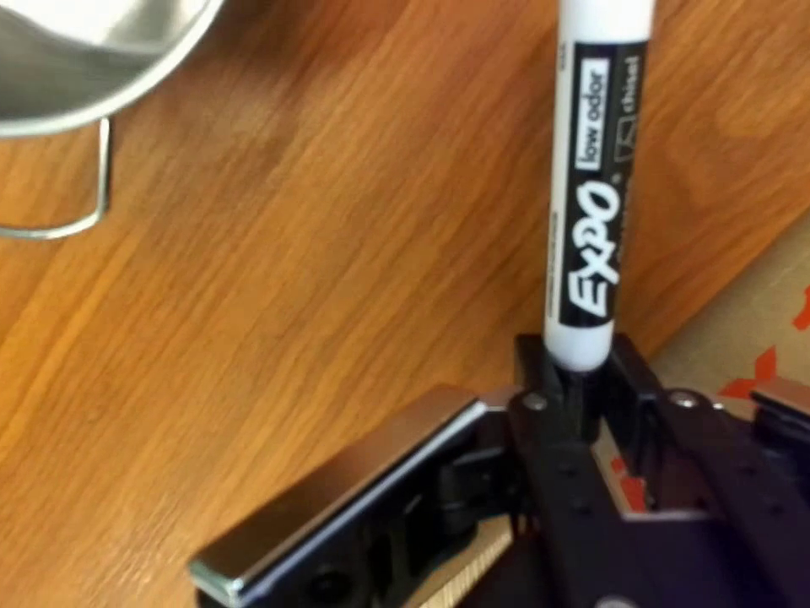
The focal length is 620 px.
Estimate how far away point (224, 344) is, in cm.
18.7
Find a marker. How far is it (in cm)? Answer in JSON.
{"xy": [606, 26], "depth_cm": 11.1}
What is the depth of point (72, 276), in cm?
17.4
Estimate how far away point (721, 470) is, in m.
0.097
